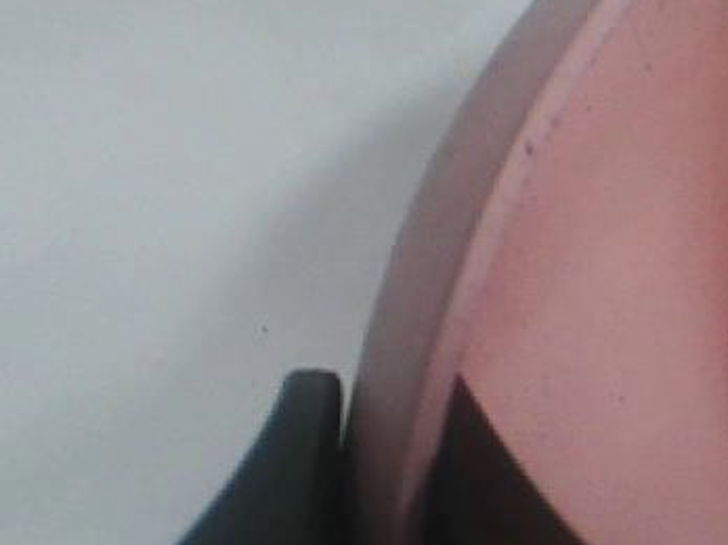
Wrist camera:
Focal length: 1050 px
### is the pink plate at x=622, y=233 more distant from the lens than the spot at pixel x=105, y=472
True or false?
false

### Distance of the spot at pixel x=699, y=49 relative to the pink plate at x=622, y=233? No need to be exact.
3 centimeters

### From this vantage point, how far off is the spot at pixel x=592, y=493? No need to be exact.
15 centimeters

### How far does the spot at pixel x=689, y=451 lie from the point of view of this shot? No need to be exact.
16 centimeters

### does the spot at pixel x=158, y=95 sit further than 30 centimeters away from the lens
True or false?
false

